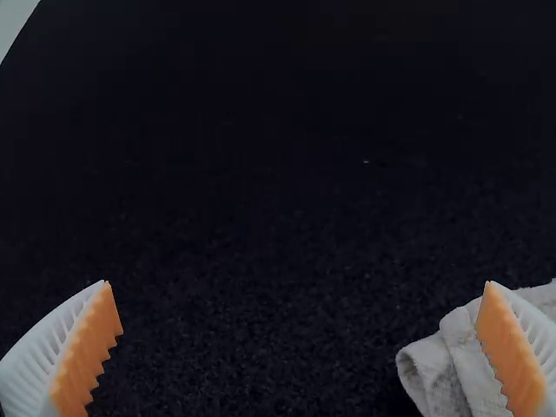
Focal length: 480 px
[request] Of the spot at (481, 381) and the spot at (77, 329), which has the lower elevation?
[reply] spot at (481, 381)
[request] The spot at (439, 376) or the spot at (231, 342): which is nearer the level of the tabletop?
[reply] spot at (231, 342)
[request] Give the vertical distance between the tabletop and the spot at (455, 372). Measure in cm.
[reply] 2.4
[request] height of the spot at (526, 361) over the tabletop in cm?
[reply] 10.8
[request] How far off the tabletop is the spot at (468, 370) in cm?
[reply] 2.8
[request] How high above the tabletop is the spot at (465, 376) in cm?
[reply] 2.8
